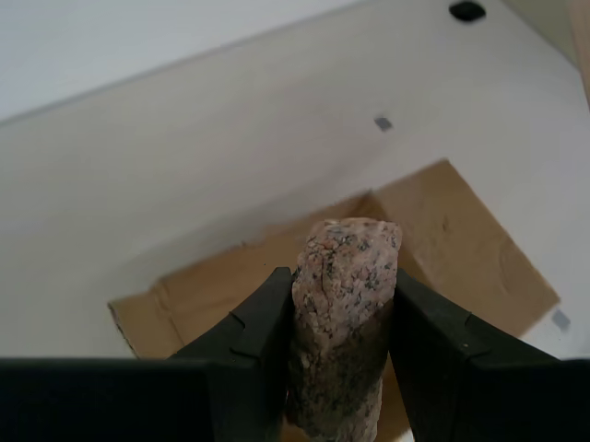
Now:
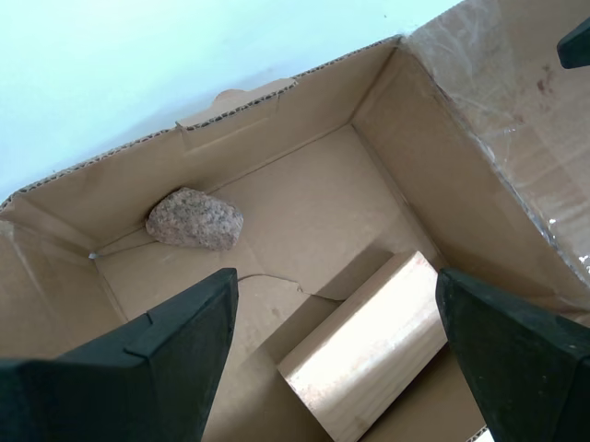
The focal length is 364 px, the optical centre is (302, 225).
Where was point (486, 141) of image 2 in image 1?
[417, 254]
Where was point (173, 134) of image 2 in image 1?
[239, 247]
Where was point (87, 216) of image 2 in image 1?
[180, 289]
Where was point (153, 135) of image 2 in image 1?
[229, 248]
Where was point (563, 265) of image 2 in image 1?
hidden
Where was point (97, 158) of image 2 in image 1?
[200, 260]
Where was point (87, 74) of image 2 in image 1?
[173, 193]
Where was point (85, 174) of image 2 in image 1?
[191, 267]
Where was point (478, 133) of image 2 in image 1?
[413, 249]
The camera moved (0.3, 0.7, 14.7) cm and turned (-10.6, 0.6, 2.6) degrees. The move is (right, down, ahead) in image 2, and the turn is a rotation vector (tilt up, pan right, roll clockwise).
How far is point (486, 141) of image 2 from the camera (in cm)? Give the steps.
Match in image 1: (417, 254)
Lens distortion: small
Corrected for the turn = (417, 254) rotated by (10.6, -0.6, -2.6) degrees = (413, 181)
Disparity in x = 413 − 486 = -73 px
Pixels from centre = 413 − 302 = 111 px
Depth = (focal length × move right − pixels from centre × move ahead) / disparity = (364 × 0.3 − 111 × 14.7) / (-73) = (109.2 − 1631.7) / (-73) = -1522.5 / (-73) = 20.9 cm
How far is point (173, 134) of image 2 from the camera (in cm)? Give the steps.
Match in image 1: (239, 247)
Lens distortion: small
Corrected for the turn = (239, 247) rotated by (10.6, -0.6, -2.6) degrees = (234, 182)
Disparity in x = 234 − 173 = 61 px
Pixels from centre = 234 − 302 = -68 px
Depth = (focal length × move right − pixels from centre × move ahead) / disparity = (364 × 0.3 − (-68) × 14.7) / 61 = (109.2 − (-999.6)) / 61 = 1108.8 / 61 = 18.2 cm
